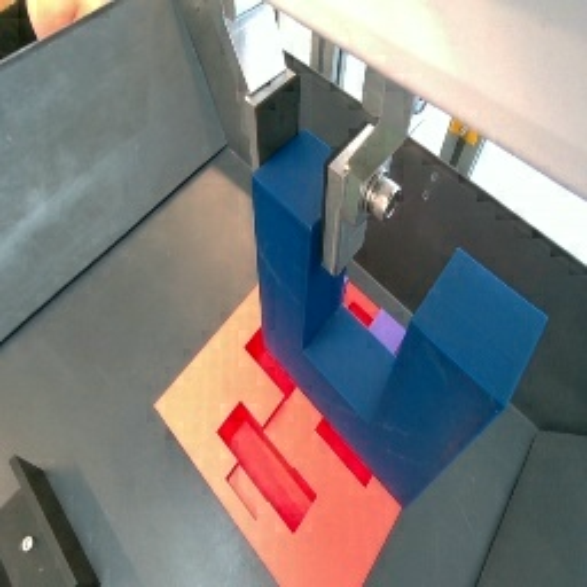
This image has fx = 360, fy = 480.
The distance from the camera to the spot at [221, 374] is 38.3 centimeters.
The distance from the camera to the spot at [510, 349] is 10.1 centimeters.
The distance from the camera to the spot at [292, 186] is 13.1 centimeters.
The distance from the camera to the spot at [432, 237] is 41.7 centimeters.
